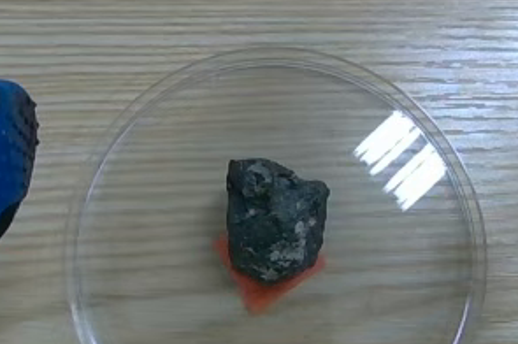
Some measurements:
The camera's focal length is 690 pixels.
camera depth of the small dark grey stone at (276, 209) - 6 inches
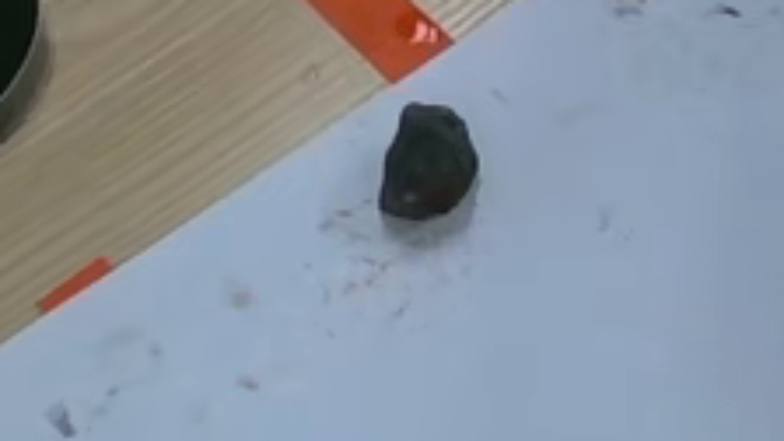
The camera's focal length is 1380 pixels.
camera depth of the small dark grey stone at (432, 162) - 12 inches
